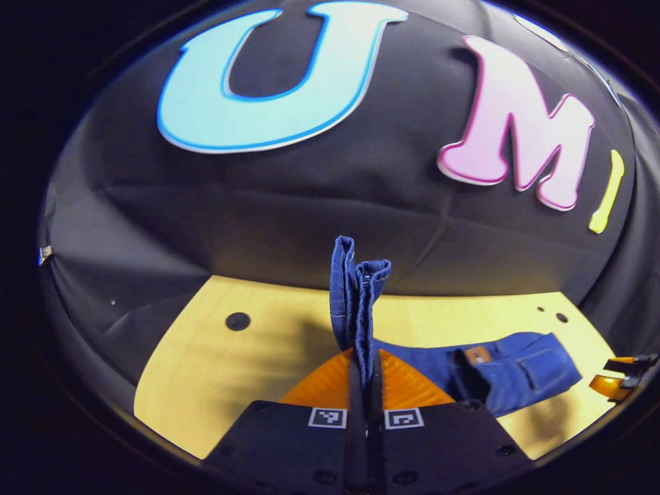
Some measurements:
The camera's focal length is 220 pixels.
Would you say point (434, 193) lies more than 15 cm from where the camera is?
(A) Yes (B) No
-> (A) Yes
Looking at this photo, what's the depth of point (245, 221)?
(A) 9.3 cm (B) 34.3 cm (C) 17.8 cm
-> (B) 34.3 cm
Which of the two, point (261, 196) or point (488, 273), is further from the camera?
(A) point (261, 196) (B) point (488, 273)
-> (B) point (488, 273)
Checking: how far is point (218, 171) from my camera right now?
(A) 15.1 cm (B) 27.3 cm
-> (B) 27.3 cm
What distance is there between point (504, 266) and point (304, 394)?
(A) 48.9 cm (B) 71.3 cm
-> (A) 48.9 cm
